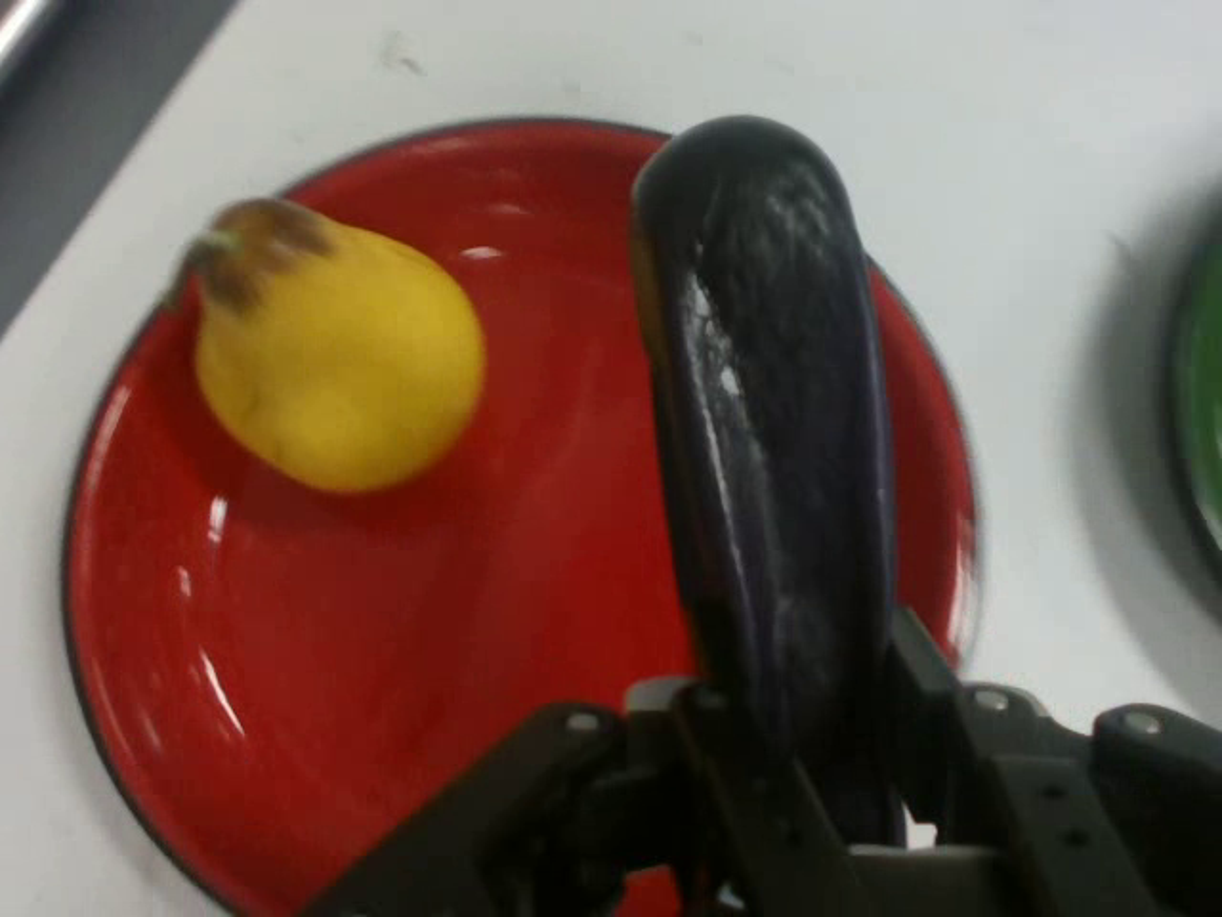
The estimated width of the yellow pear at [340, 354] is 8 centimetres.
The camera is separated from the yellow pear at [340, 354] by 29 centimetres.
